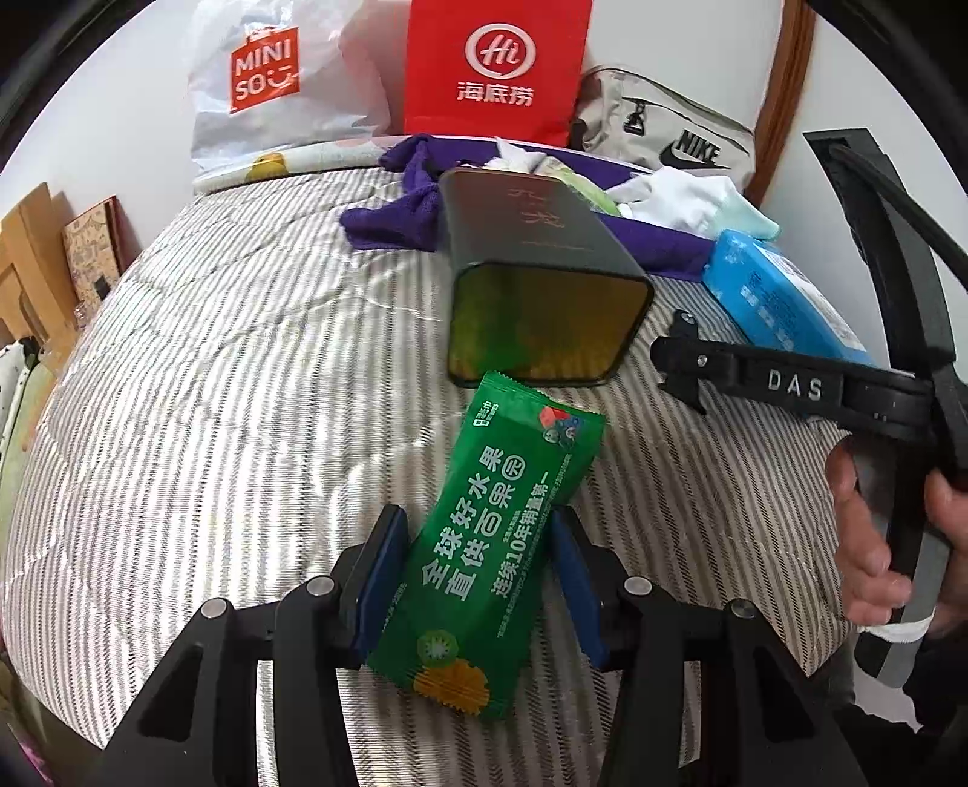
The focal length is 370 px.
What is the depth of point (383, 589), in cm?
8.9
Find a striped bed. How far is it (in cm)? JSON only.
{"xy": [242, 394], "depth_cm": 14.8}
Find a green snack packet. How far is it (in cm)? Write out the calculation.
Position in the image: (493, 545)
Edges: (426, 520), (542, 568)
Apparent size = √((542 - 426)² + (568 - 520)²) = 126 px
True size ≈ 4.2 cm
Depth = focal length · true size / apparent size = 370 · 4.2 / 126 = 12.3 cm
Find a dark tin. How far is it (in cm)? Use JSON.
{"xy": [539, 285], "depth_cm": 12.3}
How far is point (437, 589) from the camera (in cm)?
10.9
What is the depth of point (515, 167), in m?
0.237
